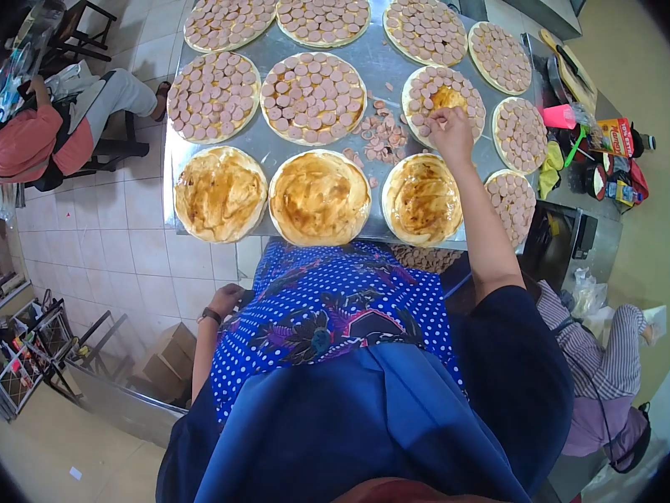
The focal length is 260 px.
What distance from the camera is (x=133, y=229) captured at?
48.24 inches

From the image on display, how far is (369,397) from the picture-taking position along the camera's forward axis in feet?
0.524

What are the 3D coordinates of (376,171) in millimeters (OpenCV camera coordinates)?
(84, -161, 497)

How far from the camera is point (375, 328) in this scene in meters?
0.185

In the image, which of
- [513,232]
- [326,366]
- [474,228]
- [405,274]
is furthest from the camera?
[513,232]

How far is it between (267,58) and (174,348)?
1573 mm

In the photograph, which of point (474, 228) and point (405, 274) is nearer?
point (405, 274)

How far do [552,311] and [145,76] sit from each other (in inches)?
88.68

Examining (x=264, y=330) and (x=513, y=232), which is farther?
(x=513, y=232)

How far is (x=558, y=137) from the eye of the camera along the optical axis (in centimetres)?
53.0

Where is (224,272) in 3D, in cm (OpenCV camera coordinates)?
(-61.9, 11.9, 134.7)

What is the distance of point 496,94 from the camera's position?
0.460 meters

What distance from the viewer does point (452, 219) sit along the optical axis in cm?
51.8

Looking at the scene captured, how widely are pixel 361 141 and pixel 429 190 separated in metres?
0.172

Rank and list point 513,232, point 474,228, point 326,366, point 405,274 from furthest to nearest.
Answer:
point 513,232 > point 474,228 > point 405,274 > point 326,366

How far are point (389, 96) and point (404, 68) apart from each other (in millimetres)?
80

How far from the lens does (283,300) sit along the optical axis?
24.8 cm

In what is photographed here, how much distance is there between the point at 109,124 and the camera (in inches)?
34.57

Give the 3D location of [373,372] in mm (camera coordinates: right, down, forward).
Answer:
(30, 94, 183)

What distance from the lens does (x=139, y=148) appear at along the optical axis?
103.7cm

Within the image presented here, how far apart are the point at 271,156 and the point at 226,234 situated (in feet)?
0.593

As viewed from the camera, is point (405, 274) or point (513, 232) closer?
point (405, 274)

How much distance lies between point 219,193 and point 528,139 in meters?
0.726
